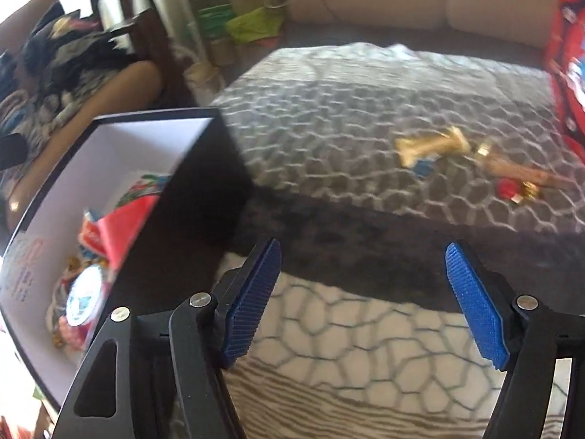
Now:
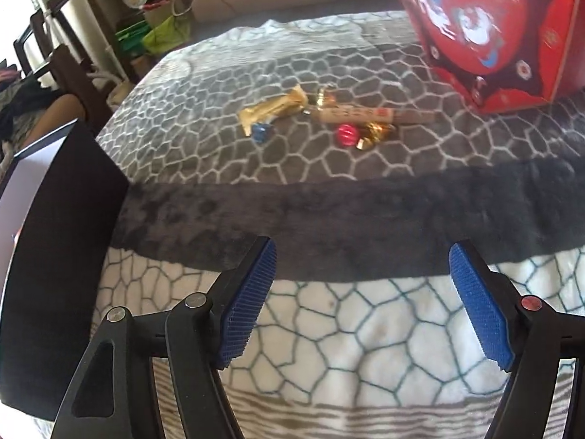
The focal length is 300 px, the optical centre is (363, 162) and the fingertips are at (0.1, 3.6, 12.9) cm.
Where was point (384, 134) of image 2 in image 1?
[537, 193]
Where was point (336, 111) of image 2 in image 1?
[502, 164]
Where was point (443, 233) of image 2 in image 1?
[578, 284]
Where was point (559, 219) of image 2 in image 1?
out of view
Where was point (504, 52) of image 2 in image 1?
out of view
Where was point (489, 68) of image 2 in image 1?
out of view
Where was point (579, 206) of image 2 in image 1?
out of view
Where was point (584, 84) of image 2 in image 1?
out of view
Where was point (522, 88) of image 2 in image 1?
out of view
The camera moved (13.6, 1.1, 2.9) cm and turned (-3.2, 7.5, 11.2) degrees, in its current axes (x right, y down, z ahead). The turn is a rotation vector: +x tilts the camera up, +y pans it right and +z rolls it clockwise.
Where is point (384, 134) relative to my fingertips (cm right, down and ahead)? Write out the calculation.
In image 1: (537, 193)
Lens distortion: too large to triangulate
Estimated depth: about 28.8 cm
Right of the camera = (x - centre x) * depth / focal length = (384 - 363) * 28.8 / 300 = 2.0 cm
Down from the camera = (y - centre y) * depth / focal length = (134 - 162) * 28.8 / 300 = -2.7 cm
From the fingertips = (right, down, depth) - fingertips = (2.0, -2.7, 28.8) - (0.1, 3.6, 12.9) = (1.9, -6.3, 15.9) cm
Between the fingers? no
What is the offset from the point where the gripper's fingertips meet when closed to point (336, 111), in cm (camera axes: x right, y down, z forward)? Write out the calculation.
In image 1: (502, 164)
Lens distortion: too large to triangulate
Estimated depth: about 29.3 cm
Right of the camera = (x - centre x) * depth / focal length = (336 - 363) * 29.3 / 300 = -2.6 cm
Down from the camera = (y - centre y) * depth / focal length = (111 - 162) * 29.3 / 300 = -5.0 cm
From the fingertips = (right, down, depth) - fingertips = (-2.6, -5.0, 29.3) - (0.1, 3.6, 12.9) = (-2.7, -8.6, 16.4) cm
Between the fingers? no
